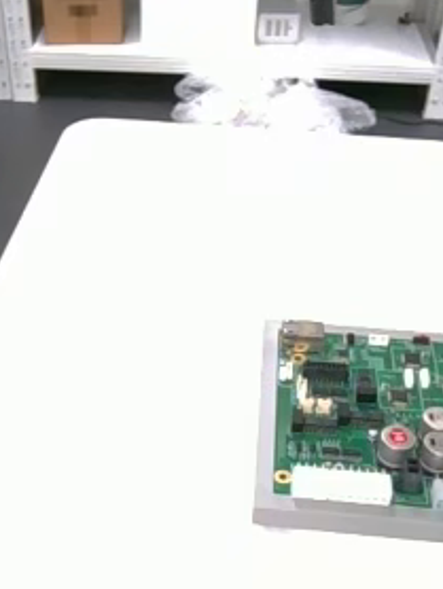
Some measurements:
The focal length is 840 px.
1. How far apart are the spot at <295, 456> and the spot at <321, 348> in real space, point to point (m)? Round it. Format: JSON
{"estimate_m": 0.10}
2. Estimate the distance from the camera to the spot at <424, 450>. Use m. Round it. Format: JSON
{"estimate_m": 0.46}
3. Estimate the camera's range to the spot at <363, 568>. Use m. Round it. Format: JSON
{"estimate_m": 0.58}
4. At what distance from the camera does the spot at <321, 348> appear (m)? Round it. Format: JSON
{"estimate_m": 0.54}
